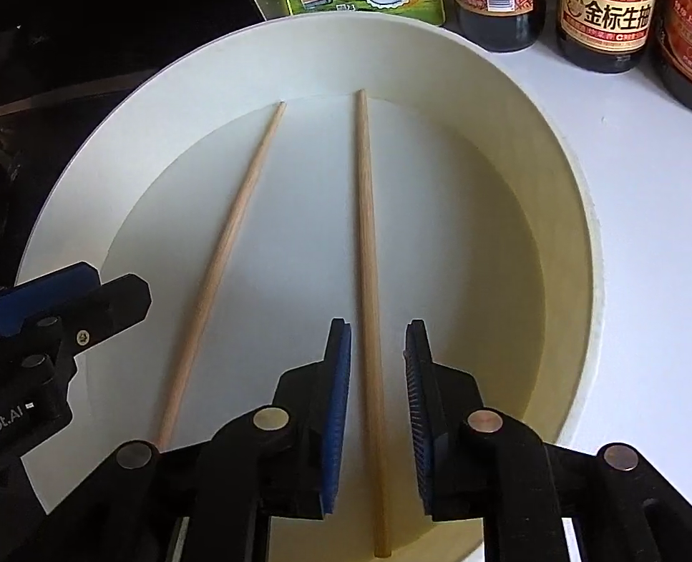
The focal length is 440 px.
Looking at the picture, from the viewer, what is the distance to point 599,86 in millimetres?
230

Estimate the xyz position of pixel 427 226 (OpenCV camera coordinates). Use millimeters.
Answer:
(39, -26, 205)

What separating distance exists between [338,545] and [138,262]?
0.197 meters

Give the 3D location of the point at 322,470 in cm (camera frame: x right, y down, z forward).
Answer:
(-0.5, 3.4, 7.5)

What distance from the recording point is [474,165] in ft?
0.681

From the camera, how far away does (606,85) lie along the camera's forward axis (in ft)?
0.749

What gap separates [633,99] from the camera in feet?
0.717

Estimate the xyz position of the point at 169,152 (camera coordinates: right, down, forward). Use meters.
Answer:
(-0.120, -0.083, 0.271)

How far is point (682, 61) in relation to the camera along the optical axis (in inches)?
7.20

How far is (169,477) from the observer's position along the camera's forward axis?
0.072 m

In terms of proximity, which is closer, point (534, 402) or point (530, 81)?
point (534, 402)

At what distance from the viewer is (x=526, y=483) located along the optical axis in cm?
6.2

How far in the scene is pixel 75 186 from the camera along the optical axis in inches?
9.27

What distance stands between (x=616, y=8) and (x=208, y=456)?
27.7cm

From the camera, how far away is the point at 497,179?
0.201 metres

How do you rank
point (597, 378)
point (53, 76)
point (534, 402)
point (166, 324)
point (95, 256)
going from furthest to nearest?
point (53, 76), point (95, 256), point (166, 324), point (597, 378), point (534, 402)

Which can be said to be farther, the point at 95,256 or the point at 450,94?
the point at 95,256

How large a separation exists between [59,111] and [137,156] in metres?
0.318

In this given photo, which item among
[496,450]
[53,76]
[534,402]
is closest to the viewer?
[496,450]

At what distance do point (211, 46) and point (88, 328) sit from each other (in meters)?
0.179

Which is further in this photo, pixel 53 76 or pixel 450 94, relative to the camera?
pixel 53 76

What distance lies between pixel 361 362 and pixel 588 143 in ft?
0.585

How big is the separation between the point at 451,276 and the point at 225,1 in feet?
0.842
